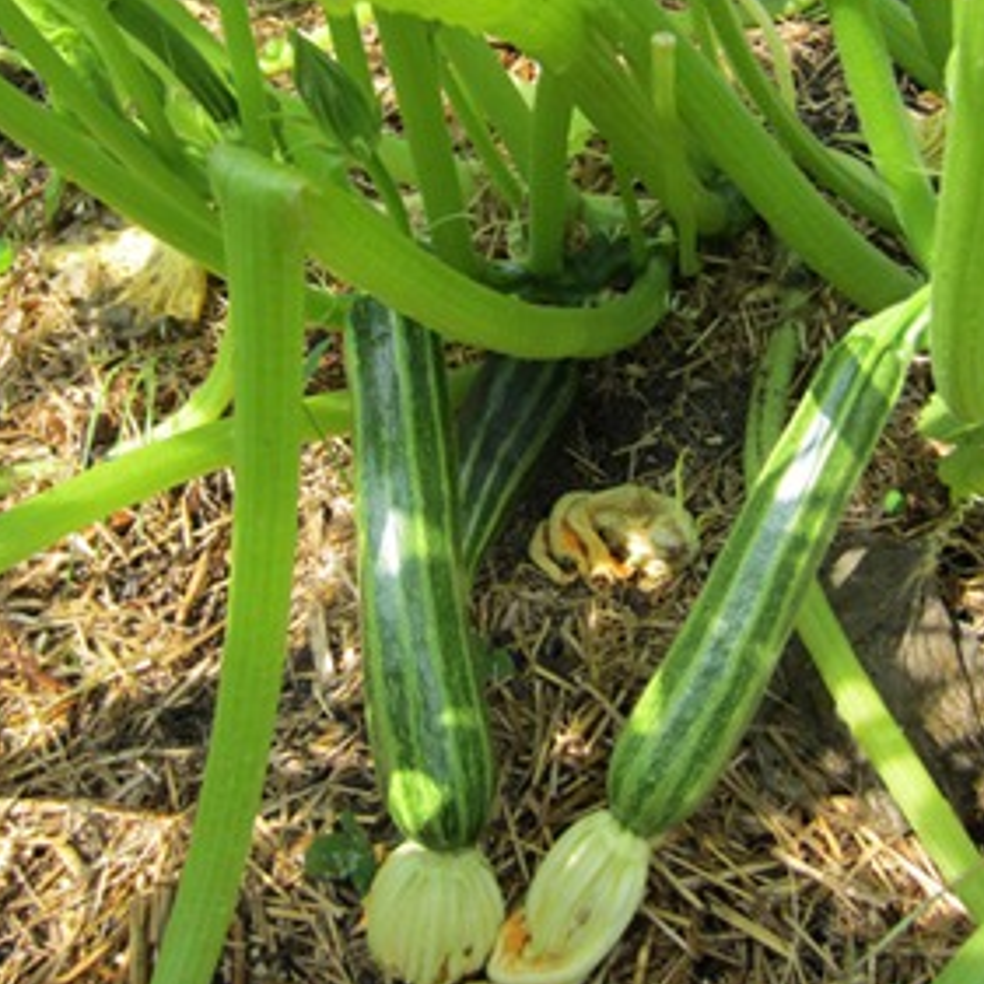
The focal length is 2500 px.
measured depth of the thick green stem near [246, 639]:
694 millimetres.
